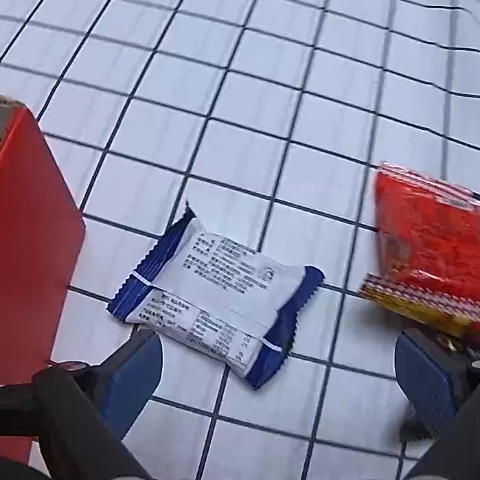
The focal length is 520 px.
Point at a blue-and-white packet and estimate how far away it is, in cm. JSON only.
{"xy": [207, 290], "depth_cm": 22.8}
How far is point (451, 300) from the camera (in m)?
0.21
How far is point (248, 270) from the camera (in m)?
0.24
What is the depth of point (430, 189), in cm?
27.6
